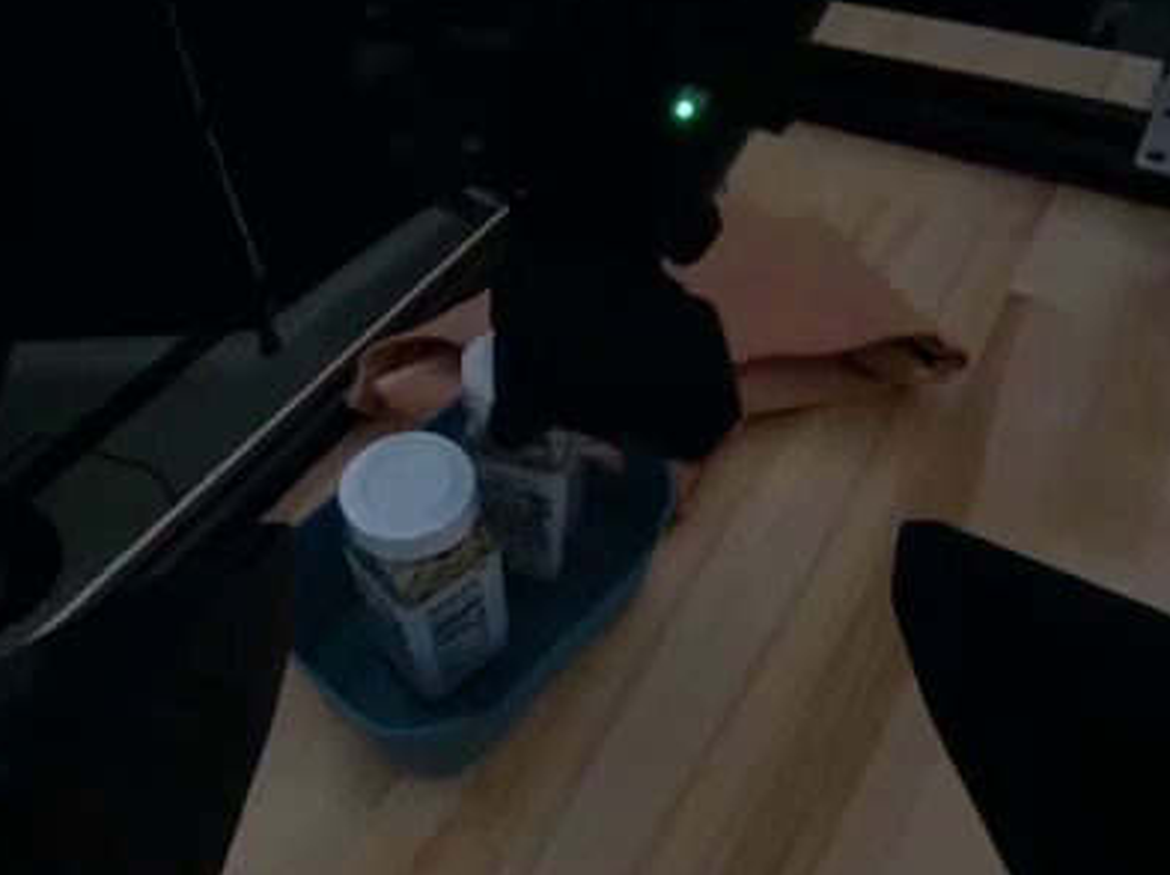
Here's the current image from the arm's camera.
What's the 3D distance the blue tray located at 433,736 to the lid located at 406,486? It comes to 8.7 cm.
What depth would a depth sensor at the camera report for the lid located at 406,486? Somewhere near 31.2 cm.
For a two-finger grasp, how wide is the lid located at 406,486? Around 4.3 cm, I'd say.
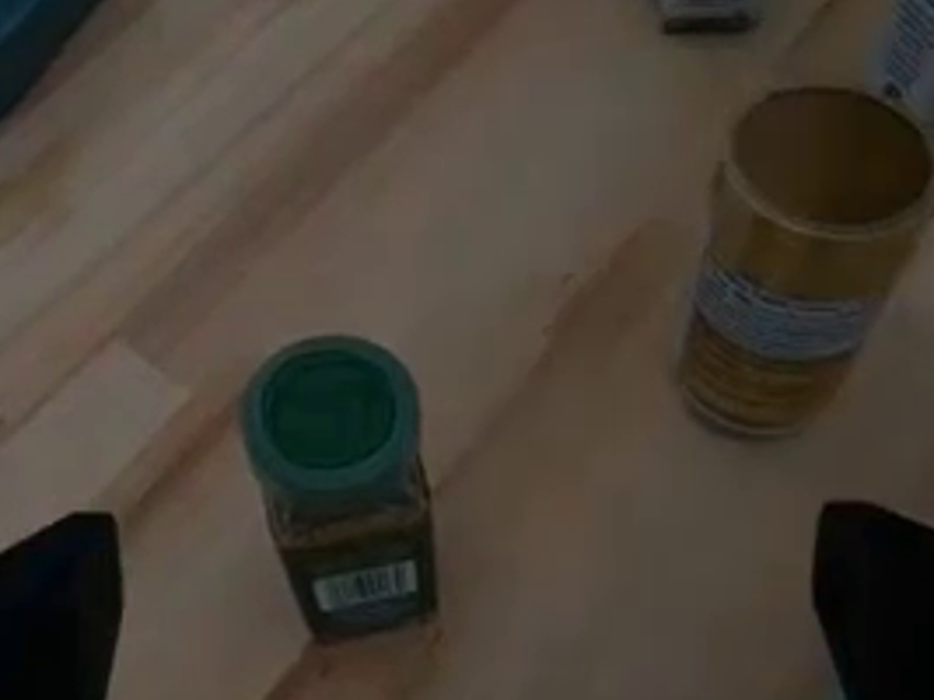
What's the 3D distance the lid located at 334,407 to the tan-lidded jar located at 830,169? It comes to 14.9 cm.
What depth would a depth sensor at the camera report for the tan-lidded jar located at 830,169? Somewhere near 30.4 cm.
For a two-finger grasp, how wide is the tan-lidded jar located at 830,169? Around 5.1 cm, I'd say.
